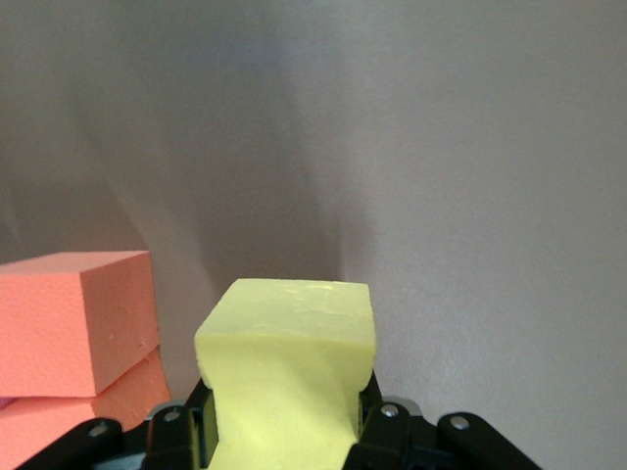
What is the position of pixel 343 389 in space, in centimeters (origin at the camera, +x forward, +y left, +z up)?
(12.4, -0.9, -5.0)

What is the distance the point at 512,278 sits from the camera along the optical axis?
21.3 cm

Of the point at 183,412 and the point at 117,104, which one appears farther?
the point at 117,104

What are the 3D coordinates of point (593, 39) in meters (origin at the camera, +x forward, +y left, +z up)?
(0.194, -0.143, 0.101)

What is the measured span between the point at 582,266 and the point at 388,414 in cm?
16.4

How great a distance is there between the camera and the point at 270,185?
0.216 meters

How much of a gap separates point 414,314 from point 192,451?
0.514 ft

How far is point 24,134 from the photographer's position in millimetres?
223

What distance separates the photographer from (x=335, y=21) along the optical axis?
0.665 ft

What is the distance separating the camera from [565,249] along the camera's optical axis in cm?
20.9

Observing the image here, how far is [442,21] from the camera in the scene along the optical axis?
198 mm

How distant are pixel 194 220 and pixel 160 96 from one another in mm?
73

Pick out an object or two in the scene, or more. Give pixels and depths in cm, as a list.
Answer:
- yellow block (290, 363): 12.3 cm

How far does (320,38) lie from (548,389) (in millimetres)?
238

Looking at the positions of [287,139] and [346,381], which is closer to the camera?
[346,381]

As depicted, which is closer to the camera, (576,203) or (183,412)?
(183,412)

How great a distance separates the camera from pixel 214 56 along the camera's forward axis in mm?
210

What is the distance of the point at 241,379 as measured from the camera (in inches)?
4.92
